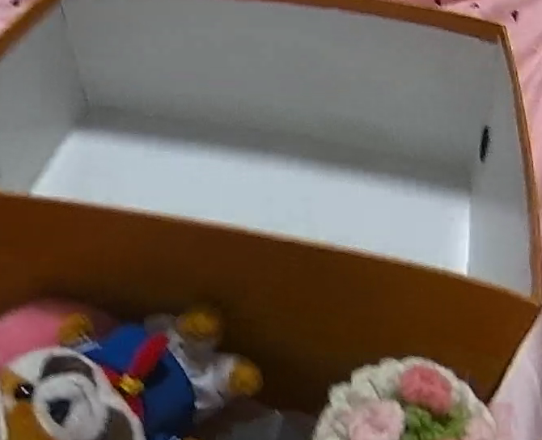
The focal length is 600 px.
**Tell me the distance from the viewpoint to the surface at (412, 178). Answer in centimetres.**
39.4

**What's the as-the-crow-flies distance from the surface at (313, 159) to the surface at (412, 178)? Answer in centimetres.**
6.7

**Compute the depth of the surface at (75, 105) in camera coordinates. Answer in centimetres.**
42.0

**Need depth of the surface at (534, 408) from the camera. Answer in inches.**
10.7

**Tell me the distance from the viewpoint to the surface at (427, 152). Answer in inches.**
16.2

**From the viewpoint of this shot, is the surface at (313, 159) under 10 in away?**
nope

